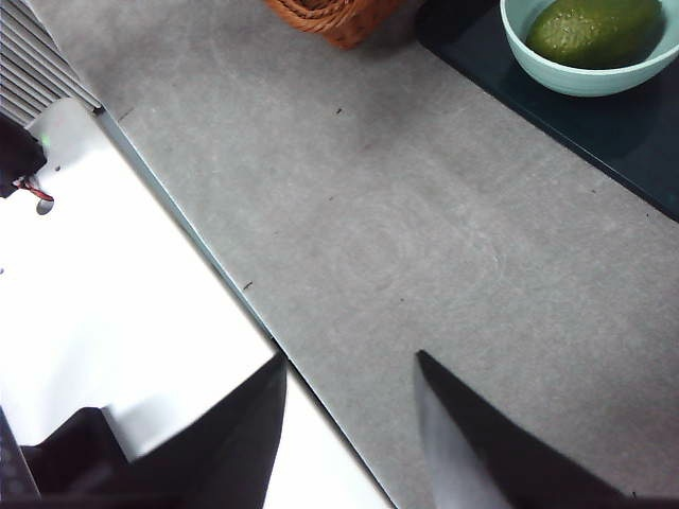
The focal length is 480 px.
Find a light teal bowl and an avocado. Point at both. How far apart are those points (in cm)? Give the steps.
Light teal bowl: at (567, 80), depth ~ 29.2 cm
Avocado: at (586, 34), depth ~ 29.2 cm
Offset in the image plane ~ 3.0 cm
Depth offset = 29.2 - 29.2 = 0.0 cm
Straight-line distance = sqrt(offset in the image plane**2 + depth offset**2) = sqrt(3.0**2 + 0.0**2) = 3.0 cm
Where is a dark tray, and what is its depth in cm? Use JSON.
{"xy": [626, 133], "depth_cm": 31.7}
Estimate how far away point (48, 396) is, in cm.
37.6
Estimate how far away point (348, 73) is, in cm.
39.8
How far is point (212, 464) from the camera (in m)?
0.07
